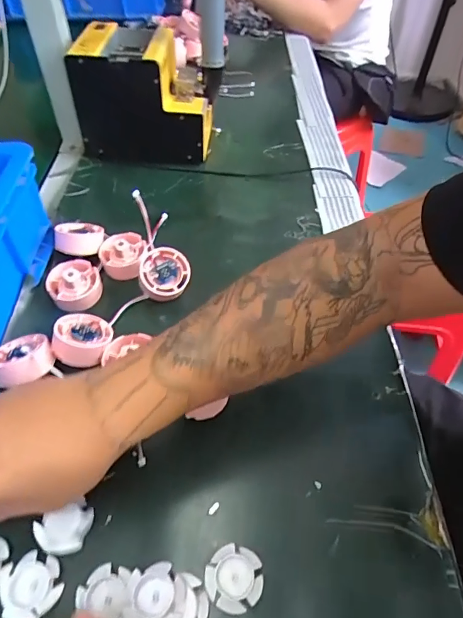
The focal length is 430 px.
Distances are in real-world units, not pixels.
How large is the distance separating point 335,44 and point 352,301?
109.7 cm

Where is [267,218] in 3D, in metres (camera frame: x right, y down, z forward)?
(0.049, -0.122, 0.577)

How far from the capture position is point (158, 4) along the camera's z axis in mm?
1088

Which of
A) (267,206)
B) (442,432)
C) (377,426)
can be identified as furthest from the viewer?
(267,206)

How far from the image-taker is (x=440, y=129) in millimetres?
2045

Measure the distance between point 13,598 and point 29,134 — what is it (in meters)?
0.695

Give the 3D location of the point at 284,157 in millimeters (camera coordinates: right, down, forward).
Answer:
(81, -233, 654)

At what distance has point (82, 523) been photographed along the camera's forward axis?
1.066ft

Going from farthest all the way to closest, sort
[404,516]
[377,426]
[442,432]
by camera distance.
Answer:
[442,432] → [377,426] → [404,516]

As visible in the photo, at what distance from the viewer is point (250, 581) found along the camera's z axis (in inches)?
12.23

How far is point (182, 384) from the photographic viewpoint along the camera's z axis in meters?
0.284

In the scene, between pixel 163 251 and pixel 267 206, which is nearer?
pixel 163 251

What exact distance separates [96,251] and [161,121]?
8.91 inches

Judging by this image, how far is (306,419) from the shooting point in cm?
42.7

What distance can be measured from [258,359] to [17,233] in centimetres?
31.1

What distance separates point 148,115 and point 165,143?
0.044m

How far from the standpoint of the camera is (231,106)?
879 mm

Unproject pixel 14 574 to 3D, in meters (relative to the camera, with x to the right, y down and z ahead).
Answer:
(-0.153, 0.188, 0.301)

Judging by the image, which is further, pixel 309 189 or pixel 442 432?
pixel 309 189

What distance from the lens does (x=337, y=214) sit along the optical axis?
596 millimetres

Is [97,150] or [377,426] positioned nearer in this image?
[377,426]

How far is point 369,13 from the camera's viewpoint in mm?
1077

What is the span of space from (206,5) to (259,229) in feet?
1.112
